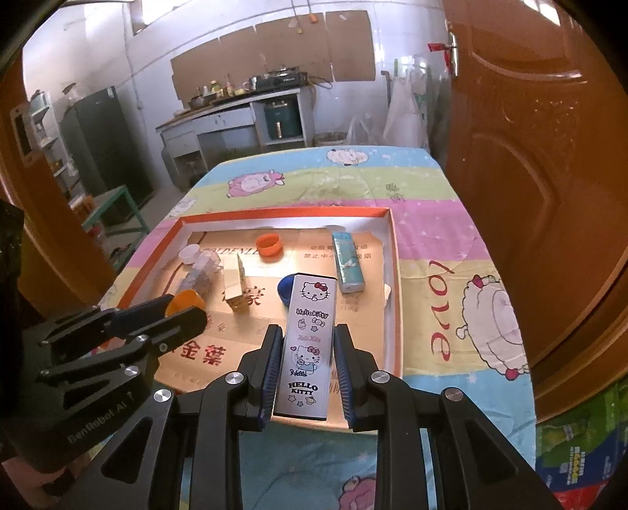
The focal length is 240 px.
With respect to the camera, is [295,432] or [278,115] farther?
[278,115]

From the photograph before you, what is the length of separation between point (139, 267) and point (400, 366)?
1.215ft

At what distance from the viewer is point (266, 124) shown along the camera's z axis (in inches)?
58.31

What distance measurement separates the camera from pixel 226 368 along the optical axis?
189 millimetres

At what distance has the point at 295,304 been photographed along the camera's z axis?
0.409ft

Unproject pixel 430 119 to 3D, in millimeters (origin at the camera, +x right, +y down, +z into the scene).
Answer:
(731, -904, 1126)

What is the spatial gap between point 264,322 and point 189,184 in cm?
212.9

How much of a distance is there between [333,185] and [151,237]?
1.095 feet

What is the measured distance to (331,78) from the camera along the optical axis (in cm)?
145.5

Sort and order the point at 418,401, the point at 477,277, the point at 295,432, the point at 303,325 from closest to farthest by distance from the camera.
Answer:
the point at 418,401 → the point at 303,325 → the point at 295,432 → the point at 477,277

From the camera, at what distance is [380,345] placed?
7.27 inches

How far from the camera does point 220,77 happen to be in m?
1.50

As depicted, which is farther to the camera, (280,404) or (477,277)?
(477,277)

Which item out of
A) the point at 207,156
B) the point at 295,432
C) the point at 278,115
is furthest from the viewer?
the point at 207,156

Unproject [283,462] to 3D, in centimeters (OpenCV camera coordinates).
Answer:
(-1.9, 13.8, 13.1)

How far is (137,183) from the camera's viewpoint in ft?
6.86

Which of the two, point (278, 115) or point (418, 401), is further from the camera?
point (278, 115)

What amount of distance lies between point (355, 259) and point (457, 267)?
0.12 metres

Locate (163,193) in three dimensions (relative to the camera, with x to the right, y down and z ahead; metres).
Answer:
(-1.625, -0.832, 2.244)

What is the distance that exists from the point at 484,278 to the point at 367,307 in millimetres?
141

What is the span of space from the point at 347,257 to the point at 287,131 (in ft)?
5.20

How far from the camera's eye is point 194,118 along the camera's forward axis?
1364 millimetres

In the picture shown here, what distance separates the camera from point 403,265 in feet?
0.80
